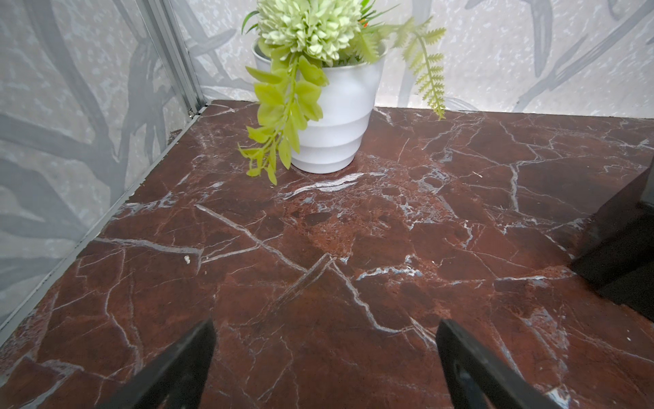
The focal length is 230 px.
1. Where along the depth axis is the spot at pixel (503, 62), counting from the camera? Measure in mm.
~372 mm
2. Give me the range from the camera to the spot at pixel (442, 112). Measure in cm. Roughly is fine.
~19 cm
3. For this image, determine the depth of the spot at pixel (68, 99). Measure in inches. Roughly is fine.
~10 in
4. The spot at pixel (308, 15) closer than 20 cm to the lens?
yes
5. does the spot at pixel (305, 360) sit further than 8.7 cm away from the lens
yes
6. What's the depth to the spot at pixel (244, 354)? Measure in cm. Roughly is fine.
~16 cm
